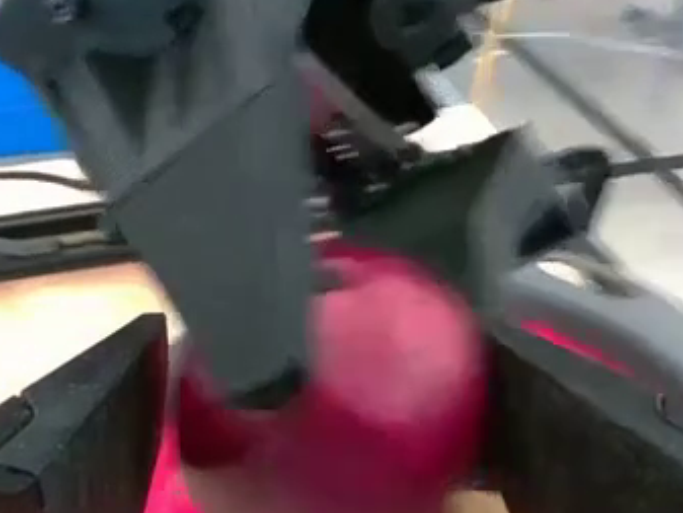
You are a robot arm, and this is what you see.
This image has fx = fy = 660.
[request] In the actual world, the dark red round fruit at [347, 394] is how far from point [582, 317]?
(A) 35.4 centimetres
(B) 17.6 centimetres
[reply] (B) 17.6 centimetres
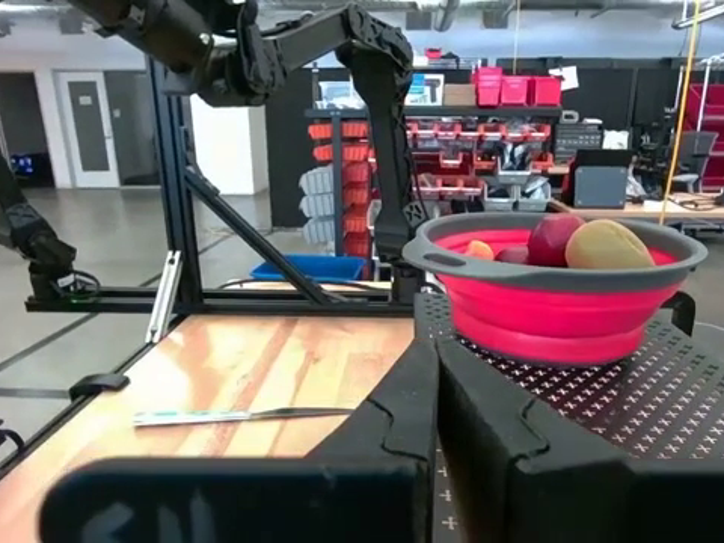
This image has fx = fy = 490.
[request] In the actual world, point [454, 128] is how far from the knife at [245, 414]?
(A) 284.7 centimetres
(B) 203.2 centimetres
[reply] (B) 203.2 centimetres
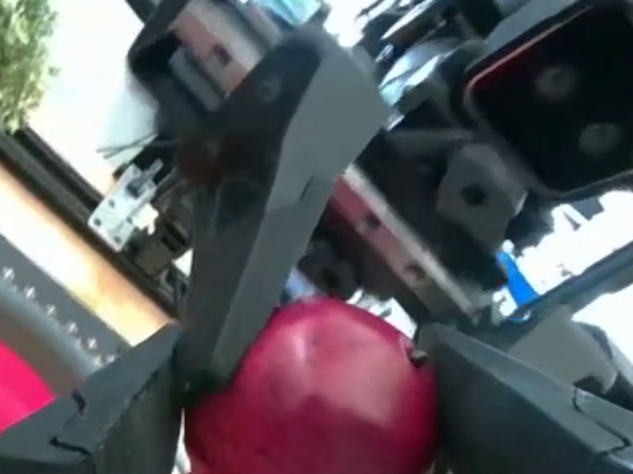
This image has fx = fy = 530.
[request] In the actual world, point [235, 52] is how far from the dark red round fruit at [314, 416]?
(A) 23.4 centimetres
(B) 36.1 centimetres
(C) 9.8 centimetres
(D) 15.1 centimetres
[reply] (C) 9.8 centimetres
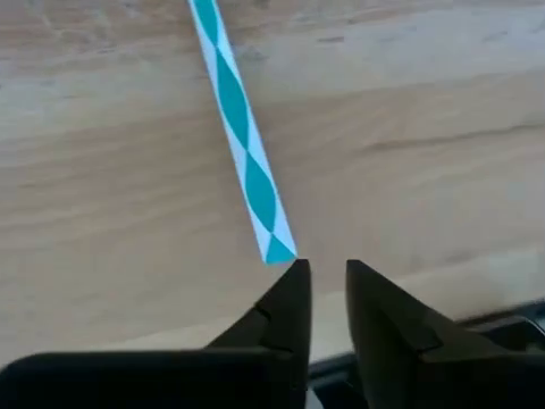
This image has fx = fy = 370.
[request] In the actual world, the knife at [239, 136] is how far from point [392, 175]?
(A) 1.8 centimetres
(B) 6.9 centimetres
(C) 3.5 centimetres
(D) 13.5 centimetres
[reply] (B) 6.9 centimetres
